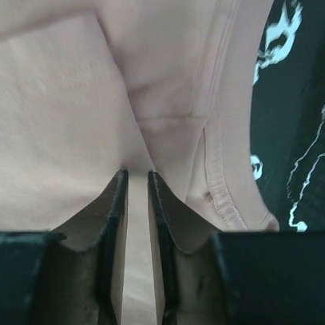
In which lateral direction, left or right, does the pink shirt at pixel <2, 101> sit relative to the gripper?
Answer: Left
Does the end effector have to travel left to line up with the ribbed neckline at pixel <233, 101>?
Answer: No
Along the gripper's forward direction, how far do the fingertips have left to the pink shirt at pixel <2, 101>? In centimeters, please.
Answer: 1.6 cm
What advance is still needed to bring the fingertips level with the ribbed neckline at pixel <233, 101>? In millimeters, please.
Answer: 34 mm
